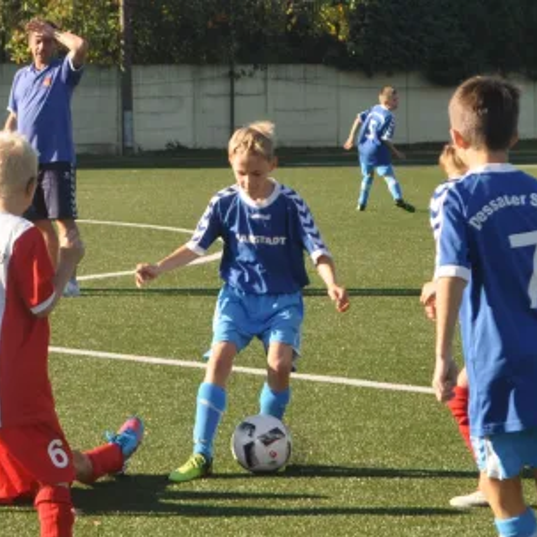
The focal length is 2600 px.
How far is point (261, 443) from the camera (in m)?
12.089
